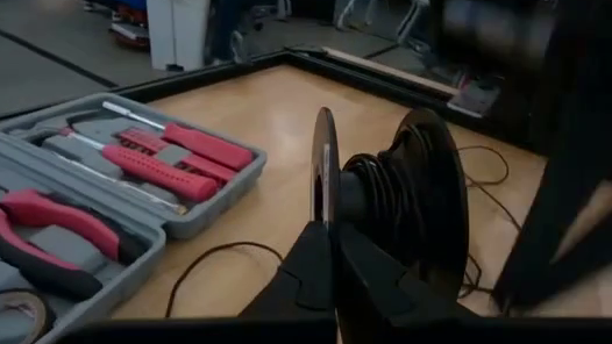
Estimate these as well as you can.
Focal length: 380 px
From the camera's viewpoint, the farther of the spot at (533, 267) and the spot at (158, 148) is the spot at (158, 148).
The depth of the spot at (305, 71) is sixty-four centimetres.
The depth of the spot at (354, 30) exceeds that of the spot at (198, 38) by one hundred fifty-two centimetres.
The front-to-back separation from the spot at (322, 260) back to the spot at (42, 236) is fifteen centimetres.
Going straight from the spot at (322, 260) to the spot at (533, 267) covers six centimetres.
